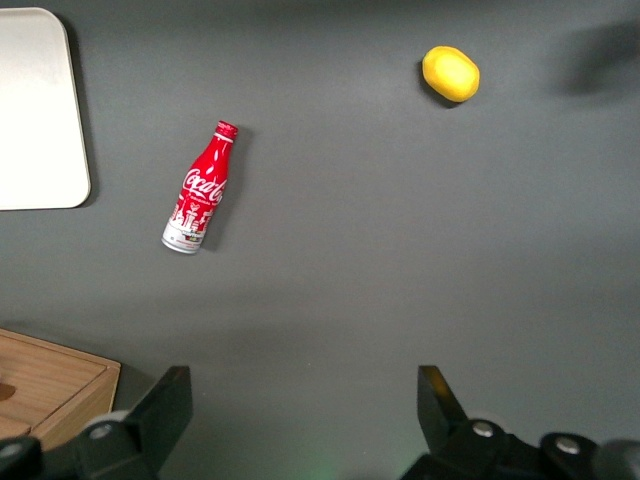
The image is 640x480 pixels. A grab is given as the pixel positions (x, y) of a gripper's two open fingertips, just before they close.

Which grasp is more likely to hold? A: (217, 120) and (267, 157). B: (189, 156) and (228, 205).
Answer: B

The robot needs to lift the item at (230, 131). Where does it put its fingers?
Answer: [[181, 177], [227, 201]]

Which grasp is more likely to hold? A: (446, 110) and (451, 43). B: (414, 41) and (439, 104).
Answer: A

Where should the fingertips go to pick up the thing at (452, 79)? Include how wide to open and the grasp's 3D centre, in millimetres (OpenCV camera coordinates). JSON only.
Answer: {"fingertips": [[433, 100], [464, 51]], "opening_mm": 75, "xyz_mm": [169, -225, 523]}

